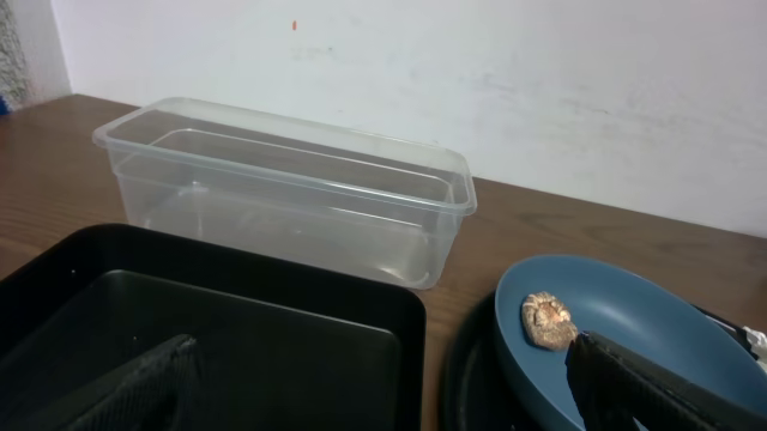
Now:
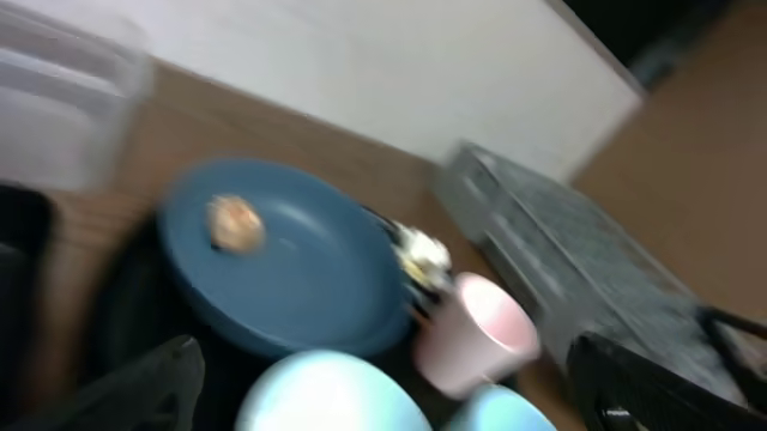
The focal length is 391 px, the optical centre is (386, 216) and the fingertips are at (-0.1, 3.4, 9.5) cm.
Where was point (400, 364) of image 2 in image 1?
out of view
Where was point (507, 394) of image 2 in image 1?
out of view
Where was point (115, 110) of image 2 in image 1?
[443, 224]
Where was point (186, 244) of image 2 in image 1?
[509, 340]
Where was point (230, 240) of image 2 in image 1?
[546, 338]
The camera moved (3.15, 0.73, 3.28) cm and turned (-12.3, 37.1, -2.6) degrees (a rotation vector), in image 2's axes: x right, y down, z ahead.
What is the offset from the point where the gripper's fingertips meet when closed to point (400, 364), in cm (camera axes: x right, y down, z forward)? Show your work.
Same point in image 1: out of view, so can't triangulate
Depth ≈ 33.4 cm
Right of the camera = (x − centre x) × depth ÷ focal length = (400 − 386) × 33.4 ÷ 391 = 1.2 cm
Down from the camera = (y − centre y) × depth ÷ focal length = (364 − 216) × 33.4 ÷ 391 = 12.6 cm
From the fingertips = (right, down, depth) − fingertips = (1.2, 12.6, 33.4) − (-0.1, 3.4, 9.5) = (1.3, 9.2, 23.9) cm
Is that point where the fingertips would close? no
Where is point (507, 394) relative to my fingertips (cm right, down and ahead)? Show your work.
Same point in image 1: out of view, so can't triangulate
Depth ≈ 24.1 cm
Right of the camera = (x − centre x) × depth ÷ focal length = (507 − 386) × 24.1 ÷ 391 = 7.5 cm
Down from the camera = (y − centre y) × depth ÷ focal length = (394 − 216) × 24.1 ÷ 391 = 11.0 cm
From the fingertips = (right, down, depth) − fingertips = (7.5, 11.0, 24.1) − (-0.1, 3.4, 9.5) = (7.6, 7.6, 14.6) cm
Is that point where the fingertips would close? no
